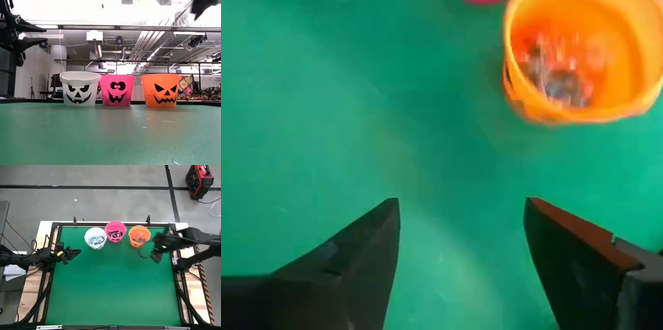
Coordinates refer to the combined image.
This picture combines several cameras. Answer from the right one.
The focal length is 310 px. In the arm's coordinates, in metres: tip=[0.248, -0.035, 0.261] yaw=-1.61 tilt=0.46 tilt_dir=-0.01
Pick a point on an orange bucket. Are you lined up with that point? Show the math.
Orange bucket: at (587, 47)
Spot straight below the gripper: (451, 196)
Gap right in the image ≈ 0.145 m
Gap up in the image ≈ 0.161 m
Image right, in the arm's axes = (cos(yaw), sin(yaw)) = (cos(-1.61), sin(-1.61)) = (-0.039, -0.999)
Image up, in the arm's axes = (-sin(yaw), cos(yaw)) = (0.999, -0.039)
Move = gap right * image right + gap up * image up = 0.145 * (-0.039, -0.999) + 0.161 * (0.999, -0.039) = (0.155, -0.151) m
New position = tip + move = (0.248, -0.035) + (0.155, -0.151) = (0.403, -0.186) m
Length of the move = sqrt(0.155^2 + (-0.151)^2) = 0.216 m
Lined up (within 0.02 m)? 0.216 >= 0.02, so no
